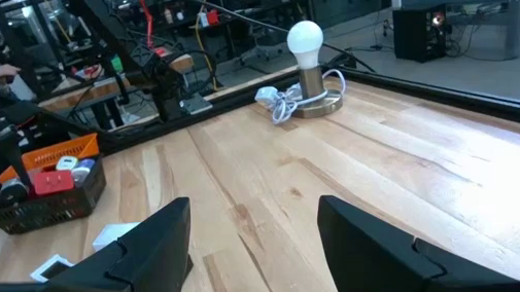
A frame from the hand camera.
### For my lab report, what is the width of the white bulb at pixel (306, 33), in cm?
5.6

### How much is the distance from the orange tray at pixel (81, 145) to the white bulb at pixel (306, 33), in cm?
45.5

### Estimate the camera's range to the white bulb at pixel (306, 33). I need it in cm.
57.5

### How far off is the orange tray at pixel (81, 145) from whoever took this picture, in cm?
63.2

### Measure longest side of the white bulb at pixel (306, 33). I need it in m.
0.080

